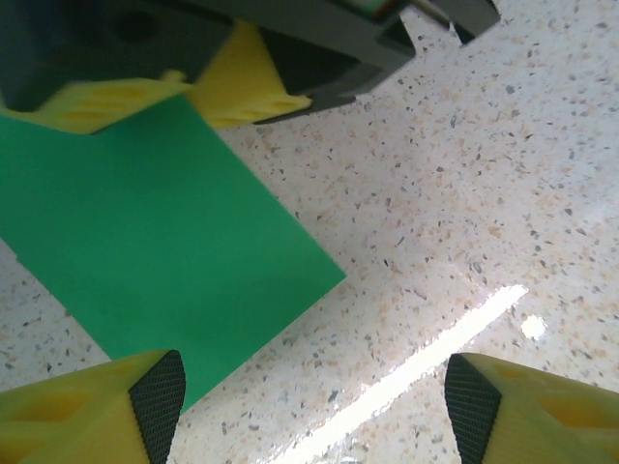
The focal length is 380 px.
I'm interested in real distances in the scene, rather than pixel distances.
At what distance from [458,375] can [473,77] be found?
128mm

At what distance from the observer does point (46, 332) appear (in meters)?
0.15

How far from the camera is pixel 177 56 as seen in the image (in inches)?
2.51

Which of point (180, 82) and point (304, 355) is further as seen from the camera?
point (304, 355)

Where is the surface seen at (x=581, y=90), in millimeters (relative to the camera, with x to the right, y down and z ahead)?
(118, -61, 161)

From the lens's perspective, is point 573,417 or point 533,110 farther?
point 533,110

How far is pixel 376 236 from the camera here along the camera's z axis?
0.15 m

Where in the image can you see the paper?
[146, 243]

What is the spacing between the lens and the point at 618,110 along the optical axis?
0.16m

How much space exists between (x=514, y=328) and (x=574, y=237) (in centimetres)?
4.7

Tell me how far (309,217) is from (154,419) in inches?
3.72

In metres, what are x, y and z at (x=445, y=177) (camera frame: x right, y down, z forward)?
(0.057, -0.023, 0.158)

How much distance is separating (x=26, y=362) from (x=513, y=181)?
8.34 inches

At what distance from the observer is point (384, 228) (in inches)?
6.13

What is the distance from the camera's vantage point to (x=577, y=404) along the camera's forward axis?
68mm

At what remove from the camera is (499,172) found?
15.9 cm

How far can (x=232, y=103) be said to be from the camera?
0.333 ft
